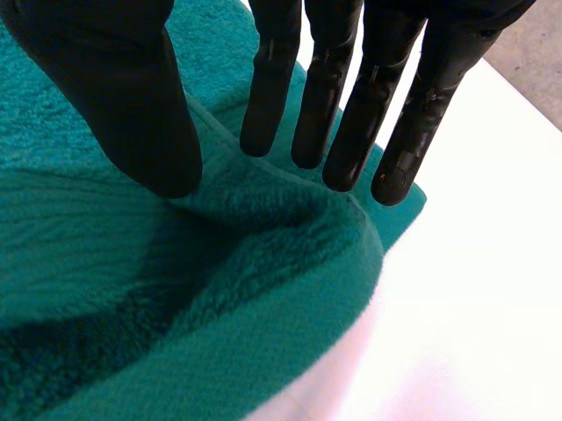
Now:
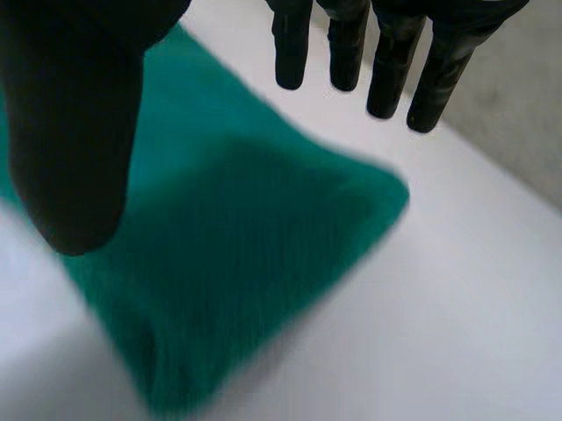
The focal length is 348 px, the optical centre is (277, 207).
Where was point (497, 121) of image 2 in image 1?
out of view
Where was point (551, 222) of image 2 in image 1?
[494, 86]
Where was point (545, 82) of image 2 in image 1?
out of view
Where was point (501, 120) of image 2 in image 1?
out of view
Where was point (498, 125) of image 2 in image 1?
out of view
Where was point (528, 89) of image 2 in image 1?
out of view
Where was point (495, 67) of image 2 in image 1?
out of view
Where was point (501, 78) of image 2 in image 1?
out of view
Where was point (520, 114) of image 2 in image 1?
out of view
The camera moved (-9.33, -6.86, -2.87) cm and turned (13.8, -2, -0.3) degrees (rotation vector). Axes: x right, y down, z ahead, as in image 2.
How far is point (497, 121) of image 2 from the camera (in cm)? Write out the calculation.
In image 1: out of view, so can't triangulate
Estimated depth ≈ 54.4 cm
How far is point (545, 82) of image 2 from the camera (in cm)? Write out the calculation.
In image 1: out of view, so can't triangulate
Estimated depth ≈ 49.5 cm
